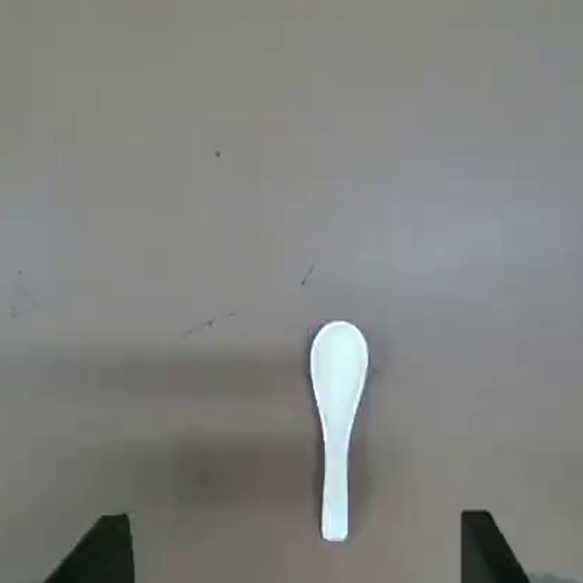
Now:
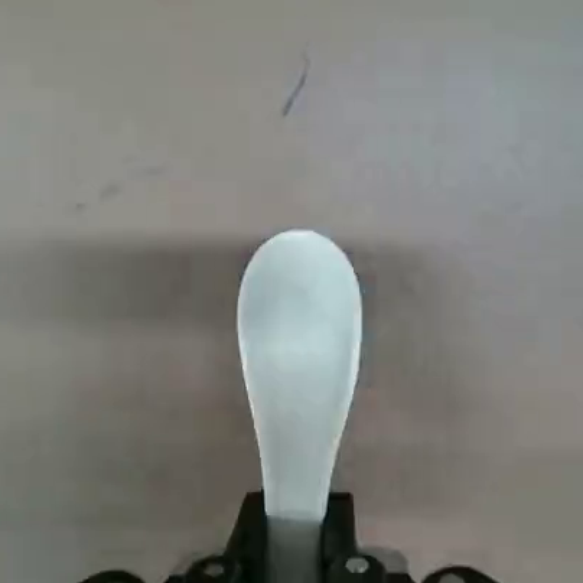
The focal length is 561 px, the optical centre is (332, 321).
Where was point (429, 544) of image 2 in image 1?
[381, 536]
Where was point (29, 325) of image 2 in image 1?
[147, 397]
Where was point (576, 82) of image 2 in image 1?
[455, 271]
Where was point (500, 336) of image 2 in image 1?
[419, 407]
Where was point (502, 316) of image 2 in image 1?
[421, 396]
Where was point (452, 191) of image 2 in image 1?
[391, 326]
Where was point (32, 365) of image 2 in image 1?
[146, 422]
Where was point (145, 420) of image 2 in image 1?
[211, 456]
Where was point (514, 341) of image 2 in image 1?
[428, 410]
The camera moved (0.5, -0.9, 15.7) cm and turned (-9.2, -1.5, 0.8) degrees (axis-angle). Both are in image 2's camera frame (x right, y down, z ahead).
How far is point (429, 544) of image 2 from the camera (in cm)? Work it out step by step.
In image 1: (381, 536)
Lens distortion: small
With the camera's turn undone = (381, 536) rotated by (9.2, 1.5, -0.8) degrees = (396, 438)
Disparity in y = 438 - 544 = -106 px
Pixels from centre = 438 - 321 = 117 px
Depth = (focal length * move down - pixels from centre * move ahead) / disparity = (561 * (-0.9) - 117 * 15.7) / (-106) = (-504.9 - 1836.9) / (-106) = -2341.8 / (-106) = 22.1 cm
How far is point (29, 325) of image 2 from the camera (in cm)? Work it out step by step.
In image 1: (147, 397)
Lens distortion: small
With the camera's turn undone = (147, 397) rotated by (9.2, 1.5, -0.8) degrees = (165, 309)
Disparity in x = 165 - 29 = 136 px
Pixels from centre = 165 - 332 = -167 px
Depth = (focal length * move right - pixels from centre * move ahead) / disparity = (561 * 0.5 - (-167) * 15.7) / 136 = (280.5 - (-2621.9)) / 136 = 2902.4 / 136 = 21.3 cm
